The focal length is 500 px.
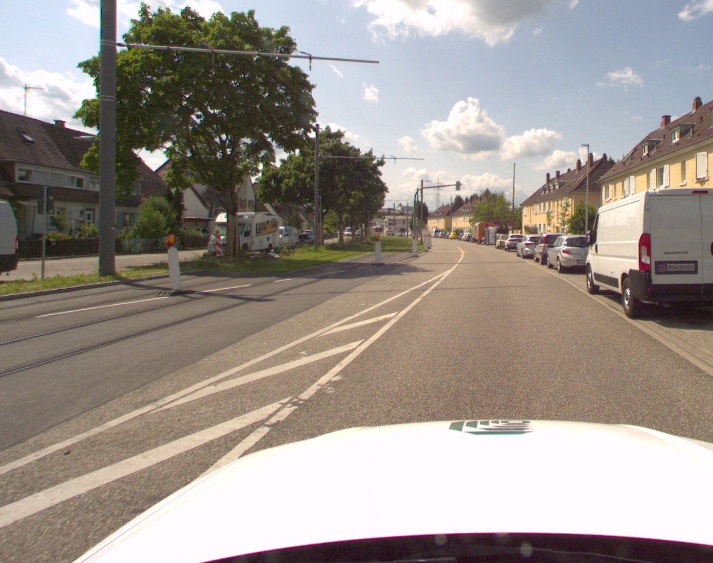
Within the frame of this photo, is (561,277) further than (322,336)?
Yes

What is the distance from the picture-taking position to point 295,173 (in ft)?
154

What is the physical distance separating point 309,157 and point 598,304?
41556 millimetres

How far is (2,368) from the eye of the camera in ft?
23.5

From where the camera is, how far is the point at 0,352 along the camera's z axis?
8.05m

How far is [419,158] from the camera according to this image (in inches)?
1537

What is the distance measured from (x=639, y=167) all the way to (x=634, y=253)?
29.1 meters

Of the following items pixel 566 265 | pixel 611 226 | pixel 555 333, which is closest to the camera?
pixel 555 333

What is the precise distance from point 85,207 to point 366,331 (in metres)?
39.6

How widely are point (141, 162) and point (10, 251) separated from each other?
919cm

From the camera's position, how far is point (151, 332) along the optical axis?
29.5 feet

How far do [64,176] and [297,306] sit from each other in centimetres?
3595

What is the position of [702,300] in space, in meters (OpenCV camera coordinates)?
(6.16, 0.40, 7.73)

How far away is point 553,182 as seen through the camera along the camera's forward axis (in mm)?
70841

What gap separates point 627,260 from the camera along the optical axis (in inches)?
309

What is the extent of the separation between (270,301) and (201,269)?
10.4m

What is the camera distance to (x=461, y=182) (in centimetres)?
4049

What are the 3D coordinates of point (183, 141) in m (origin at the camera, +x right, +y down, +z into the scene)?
(-8.59, -7.33, 28.53)

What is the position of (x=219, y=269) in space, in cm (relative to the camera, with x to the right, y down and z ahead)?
(-527, -60, 2258)

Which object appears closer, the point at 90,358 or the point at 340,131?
the point at 90,358

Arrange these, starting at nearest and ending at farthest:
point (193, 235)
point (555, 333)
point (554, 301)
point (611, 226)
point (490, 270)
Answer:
point (555, 333) < point (611, 226) < point (554, 301) < point (490, 270) < point (193, 235)

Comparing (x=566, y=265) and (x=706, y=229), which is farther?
(x=566, y=265)

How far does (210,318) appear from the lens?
1005 centimetres
